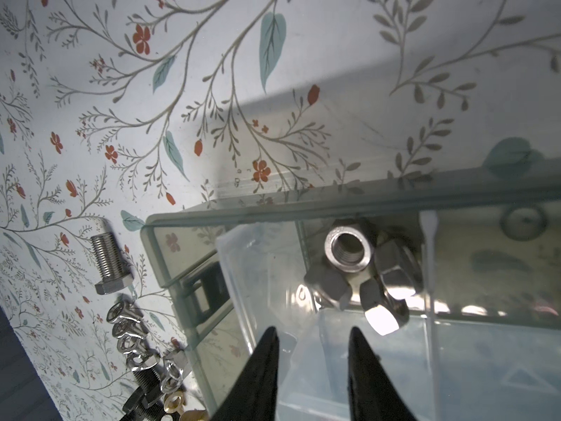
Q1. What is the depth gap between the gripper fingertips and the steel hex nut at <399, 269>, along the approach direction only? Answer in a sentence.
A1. In the gripper's forward direction, the gap from the tips to the steel hex nut at <399, 269> measures 0.015 m.

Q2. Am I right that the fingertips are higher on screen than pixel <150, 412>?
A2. Yes.

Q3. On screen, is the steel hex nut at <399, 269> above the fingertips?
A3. Yes.

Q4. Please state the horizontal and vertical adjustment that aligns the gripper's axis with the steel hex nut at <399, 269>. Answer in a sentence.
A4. Depth aside, aligning with the steel hex nut at <399, 269> needs a move of 0.037 m to the right and 0.020 m up.

